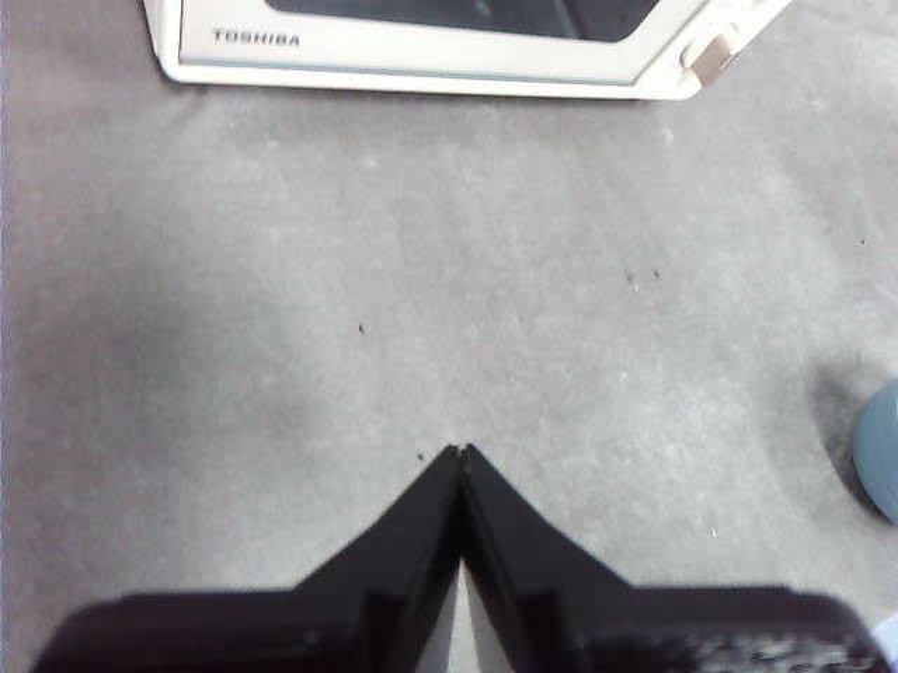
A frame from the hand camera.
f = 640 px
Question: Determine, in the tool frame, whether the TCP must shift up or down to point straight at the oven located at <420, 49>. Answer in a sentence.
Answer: To aim directly at the oven located at <420, 49>, the end effector must shift, in its own frame, up.

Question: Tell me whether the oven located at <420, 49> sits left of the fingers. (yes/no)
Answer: Yes

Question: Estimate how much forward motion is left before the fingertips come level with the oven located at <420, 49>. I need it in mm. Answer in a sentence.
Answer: To be level with the oven located at <420, 49>, the gripper must still advance 260 mm.

